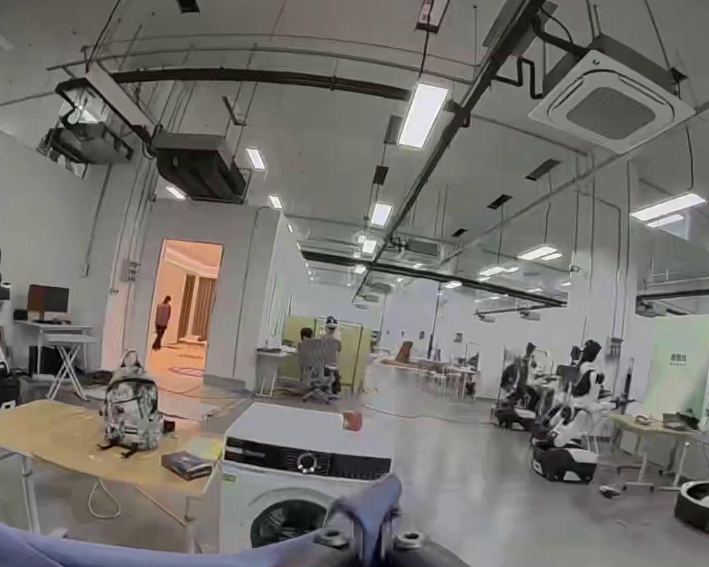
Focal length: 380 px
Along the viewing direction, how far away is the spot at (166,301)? 6.29 m
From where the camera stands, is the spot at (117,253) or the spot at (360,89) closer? the spot at (360,89)
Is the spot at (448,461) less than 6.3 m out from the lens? yep
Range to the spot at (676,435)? 2.88 m
